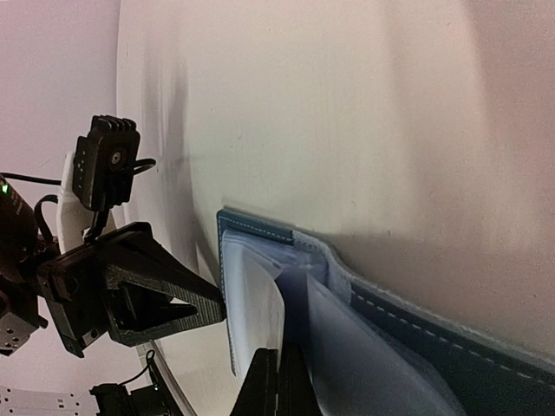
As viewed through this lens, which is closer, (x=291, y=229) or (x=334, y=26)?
(x=334, y=26)

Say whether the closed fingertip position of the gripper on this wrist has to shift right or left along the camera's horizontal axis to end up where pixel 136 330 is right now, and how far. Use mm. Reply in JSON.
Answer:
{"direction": "left", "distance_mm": 82}

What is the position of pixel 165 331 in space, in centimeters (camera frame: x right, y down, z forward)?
(-6.4, 7.4, 16.1)

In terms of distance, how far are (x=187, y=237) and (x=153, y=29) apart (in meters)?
0.201

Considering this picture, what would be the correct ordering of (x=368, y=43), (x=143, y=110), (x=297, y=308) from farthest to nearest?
(x=143, y=110), (x=297, y=308), (x=368, y=43)

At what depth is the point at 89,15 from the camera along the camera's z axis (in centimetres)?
46.0

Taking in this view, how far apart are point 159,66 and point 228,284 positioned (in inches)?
7.48

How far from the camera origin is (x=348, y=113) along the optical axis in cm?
7.5

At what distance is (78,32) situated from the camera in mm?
455

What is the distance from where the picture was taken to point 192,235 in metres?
0.197

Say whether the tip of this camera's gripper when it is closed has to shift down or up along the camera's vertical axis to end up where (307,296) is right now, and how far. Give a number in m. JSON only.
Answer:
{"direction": "up", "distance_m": 0.024}

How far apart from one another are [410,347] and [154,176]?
0.261 meters

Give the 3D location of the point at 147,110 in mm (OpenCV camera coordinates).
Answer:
(-122, -97, 268)

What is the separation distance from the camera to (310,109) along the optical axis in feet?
0.286

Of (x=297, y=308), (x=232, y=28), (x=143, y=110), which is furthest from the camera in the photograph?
(x=143, y=110)

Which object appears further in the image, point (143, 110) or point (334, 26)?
point (143, 110)

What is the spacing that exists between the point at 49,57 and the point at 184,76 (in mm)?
520

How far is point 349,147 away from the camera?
3.03 inches

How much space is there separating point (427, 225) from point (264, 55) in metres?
0.083

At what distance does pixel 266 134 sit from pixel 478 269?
0.270 feet

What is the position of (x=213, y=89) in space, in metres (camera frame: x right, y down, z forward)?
(-0.029, -0.059, 0.139)

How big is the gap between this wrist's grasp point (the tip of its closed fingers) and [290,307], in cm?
2.0

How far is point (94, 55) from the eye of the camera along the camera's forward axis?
48.6cm

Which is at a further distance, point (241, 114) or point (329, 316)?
point (241, 114)

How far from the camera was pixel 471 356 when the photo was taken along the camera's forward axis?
2.02 inches

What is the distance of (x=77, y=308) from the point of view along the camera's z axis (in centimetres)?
14.2

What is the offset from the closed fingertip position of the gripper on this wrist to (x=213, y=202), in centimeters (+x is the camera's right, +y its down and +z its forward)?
(-3.0, -5.5, 6.3)
